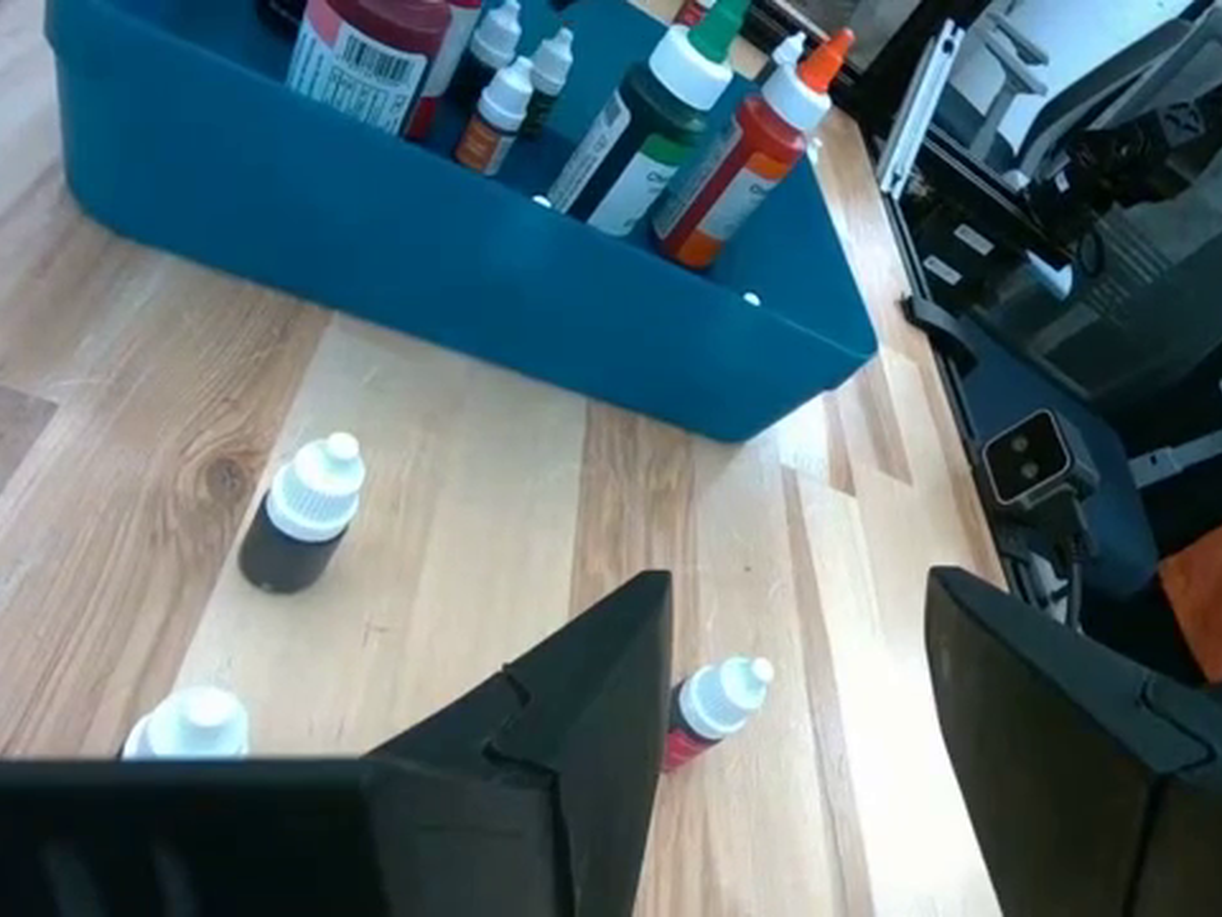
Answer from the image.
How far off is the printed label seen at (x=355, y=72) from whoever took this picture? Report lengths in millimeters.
233 millimeters.
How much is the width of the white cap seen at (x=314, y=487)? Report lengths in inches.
0.7 inches.
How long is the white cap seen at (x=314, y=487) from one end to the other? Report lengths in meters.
0.025 meters.
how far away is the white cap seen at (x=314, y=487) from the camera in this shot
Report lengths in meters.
0.174 meters.
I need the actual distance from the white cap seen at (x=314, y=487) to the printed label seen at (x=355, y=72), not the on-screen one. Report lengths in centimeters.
13.2 centimeters.
